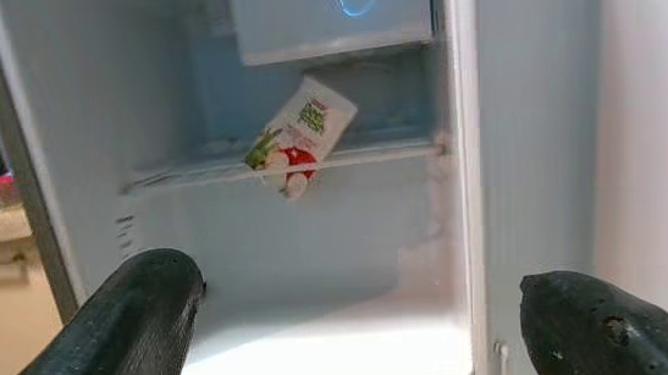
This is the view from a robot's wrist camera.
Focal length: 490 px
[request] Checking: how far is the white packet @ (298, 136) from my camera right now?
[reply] The white packet @ (298, 136) sits 53.6 centimetres from the camera.
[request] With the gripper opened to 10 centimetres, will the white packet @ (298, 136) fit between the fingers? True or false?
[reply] true
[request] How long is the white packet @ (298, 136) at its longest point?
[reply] Based on the photo, the length of the white packet @ (298, 136) is estimated at 11.2 centimetres.
